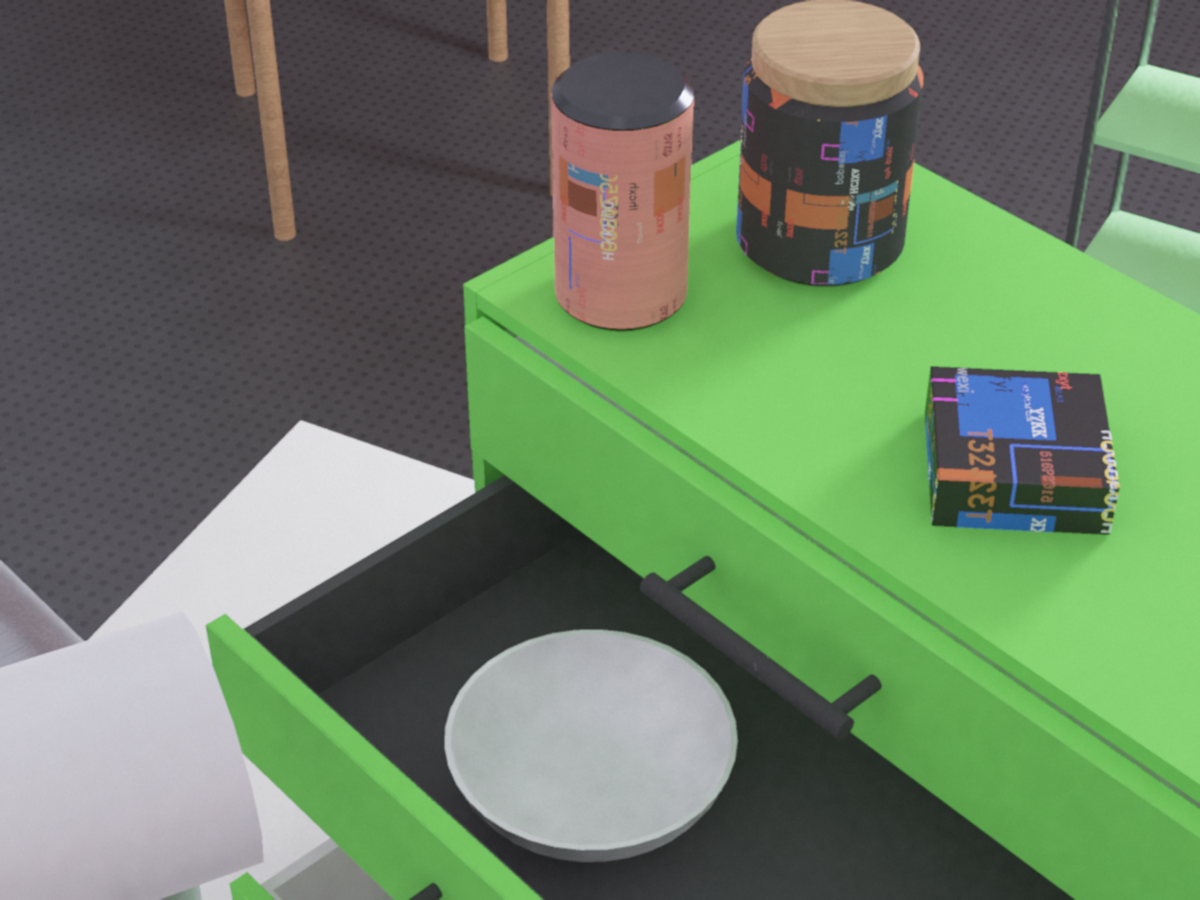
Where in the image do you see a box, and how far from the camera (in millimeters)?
[1019,451], 929 millimeters

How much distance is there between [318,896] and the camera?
3.959 feet

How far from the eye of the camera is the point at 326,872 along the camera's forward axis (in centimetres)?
120.0

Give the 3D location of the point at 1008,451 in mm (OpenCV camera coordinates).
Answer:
(178, 1, 929)

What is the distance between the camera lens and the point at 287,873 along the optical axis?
3.876 feet

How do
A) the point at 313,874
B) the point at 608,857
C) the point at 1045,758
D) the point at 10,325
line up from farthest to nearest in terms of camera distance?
the point at 10,325 → the point at 313,874 → the point at 608,857 → the point at 1045,758

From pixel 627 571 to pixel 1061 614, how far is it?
1.120ft

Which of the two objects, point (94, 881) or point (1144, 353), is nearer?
point (94, 881)

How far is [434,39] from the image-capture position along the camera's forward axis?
3238 millimetres

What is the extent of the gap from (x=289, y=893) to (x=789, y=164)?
494 millimetres

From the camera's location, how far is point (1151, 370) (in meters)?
1.019

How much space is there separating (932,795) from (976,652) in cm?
9.6

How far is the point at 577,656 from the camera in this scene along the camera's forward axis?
1092 mm

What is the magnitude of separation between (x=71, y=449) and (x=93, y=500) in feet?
0.326

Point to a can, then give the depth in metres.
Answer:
[621, 189], 0.984 metres

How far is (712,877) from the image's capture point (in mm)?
1023

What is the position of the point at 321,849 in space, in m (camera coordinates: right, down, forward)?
(-0.156, 0.224, 1.194)

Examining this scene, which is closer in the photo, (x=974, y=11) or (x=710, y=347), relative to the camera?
(x=710, y=347)

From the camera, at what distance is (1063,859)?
35.06 inches
